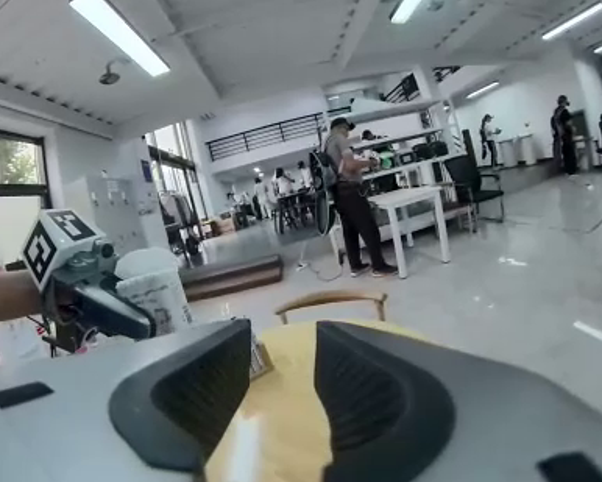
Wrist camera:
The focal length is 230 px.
Find the distance between the spot at (x=332, y=61) and the camera. [m] Answer in JSON.

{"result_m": 3.03}

Please tell me the depth of the spot at (x=139, y=275) as seen from the camera. [m] Answer in JSON.

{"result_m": 0.21}

Which lies at the greater depth: the spot at (x=345, y=100) or the container at pixel (x=153, y=283)? Answer in JSON.

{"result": "spot at (x=345, y=100)"}

